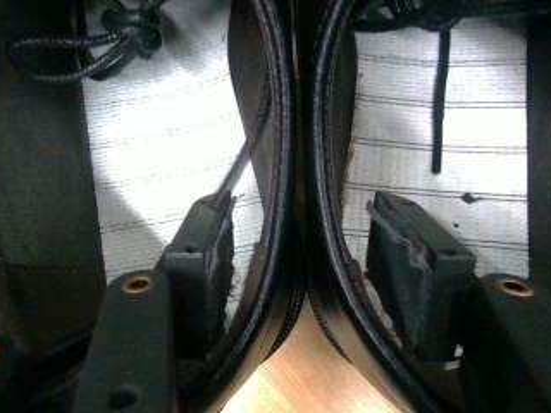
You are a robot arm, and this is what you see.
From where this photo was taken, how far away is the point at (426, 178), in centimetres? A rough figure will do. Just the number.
15
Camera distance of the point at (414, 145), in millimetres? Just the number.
146
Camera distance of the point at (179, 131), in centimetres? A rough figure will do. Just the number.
16
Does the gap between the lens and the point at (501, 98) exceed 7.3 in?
Nope.
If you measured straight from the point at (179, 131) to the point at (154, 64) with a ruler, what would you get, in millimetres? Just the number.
30
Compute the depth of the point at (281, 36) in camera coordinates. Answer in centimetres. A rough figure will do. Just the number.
8
